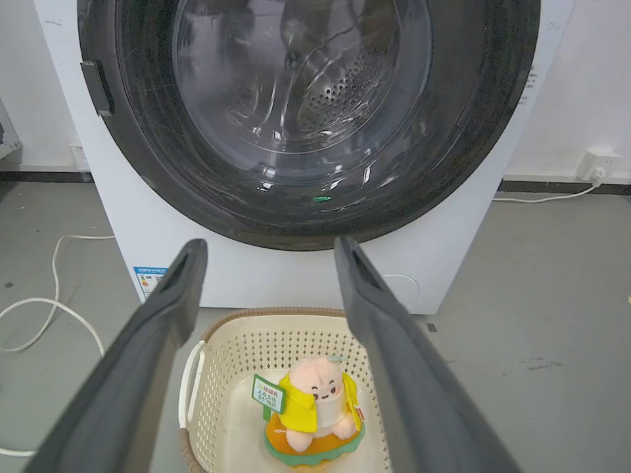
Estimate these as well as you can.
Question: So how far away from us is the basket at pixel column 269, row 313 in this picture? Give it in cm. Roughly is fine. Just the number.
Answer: 50

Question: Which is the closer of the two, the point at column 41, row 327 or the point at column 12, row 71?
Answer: point at column 41, row 327

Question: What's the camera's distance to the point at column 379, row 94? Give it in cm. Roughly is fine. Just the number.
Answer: 44

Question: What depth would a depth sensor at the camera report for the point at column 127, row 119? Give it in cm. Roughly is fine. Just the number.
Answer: 37

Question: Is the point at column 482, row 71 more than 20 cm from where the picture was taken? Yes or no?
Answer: yes

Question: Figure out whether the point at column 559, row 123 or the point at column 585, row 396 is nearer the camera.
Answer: point at column 585, row 396

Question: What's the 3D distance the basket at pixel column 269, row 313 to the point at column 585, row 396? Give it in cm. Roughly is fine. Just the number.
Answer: 59

